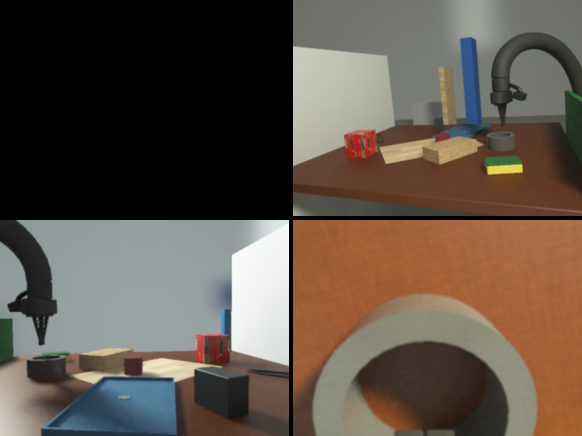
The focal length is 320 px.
What distance is pixel (576,363) from the camera at?
A. 3 inches
B. 5 inches
C. 2 inches
D. 8 inches
D. 8 inches
Give the depth of pixel (396,425) relative to the camera.
A. 15 inches
B. 8 inches
B. 8 inches
camera-to-pixel (466,380) minus camera-to-pixel (393,336)?
A. 7 inches
B. 4 inches
C. 2 inches
C. 2 inches
Find the depth of pixel (368,407).
A. 8 inches
B. 76 inches
C. 35 inches
D. 16 inches
A. 8 inches
From this vantage point, how far off is pixel (544,426)?
A. 8 inches
B. 4 inches
A. 8 inches
